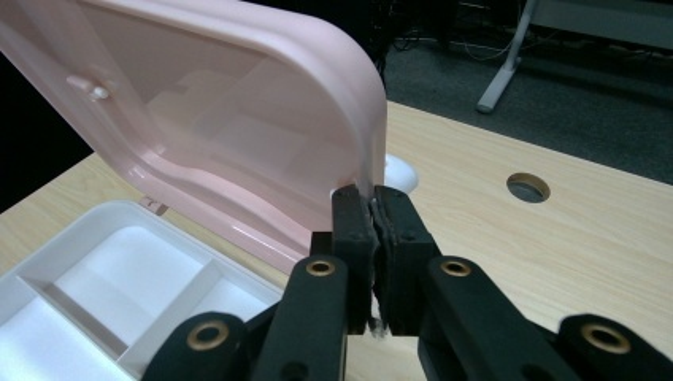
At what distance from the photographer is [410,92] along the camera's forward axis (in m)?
1.552

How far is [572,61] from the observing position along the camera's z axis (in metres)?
1.679

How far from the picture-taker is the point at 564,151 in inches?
50.35

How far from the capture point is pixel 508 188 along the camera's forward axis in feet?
1.397

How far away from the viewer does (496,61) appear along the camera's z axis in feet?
5.600

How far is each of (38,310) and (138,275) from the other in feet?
0.202

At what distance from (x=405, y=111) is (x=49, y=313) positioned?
1.500ft

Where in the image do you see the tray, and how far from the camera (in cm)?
(103, 310), 22.7 cm

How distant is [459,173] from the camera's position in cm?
43.3

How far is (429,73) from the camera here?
5.409 feet

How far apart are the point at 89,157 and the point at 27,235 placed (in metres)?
0.130

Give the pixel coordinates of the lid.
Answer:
(238, 118)

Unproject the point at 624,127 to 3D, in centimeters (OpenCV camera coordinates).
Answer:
(114.8, -25.2, 135.4)

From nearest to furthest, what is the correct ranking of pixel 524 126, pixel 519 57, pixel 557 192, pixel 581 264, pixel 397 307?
1. pixel 397 307
2. pixel 581 264
3. pixel 557 192
4. pixel 524 126
5. pixel 519 57

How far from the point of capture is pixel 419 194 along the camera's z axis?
414mm

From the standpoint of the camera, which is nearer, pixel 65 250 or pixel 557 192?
pixel 65 250

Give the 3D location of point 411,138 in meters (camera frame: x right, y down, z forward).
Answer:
(0.106, -0.073, 0.477)

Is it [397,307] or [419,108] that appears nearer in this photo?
[397,307]

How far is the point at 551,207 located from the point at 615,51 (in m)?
1.907
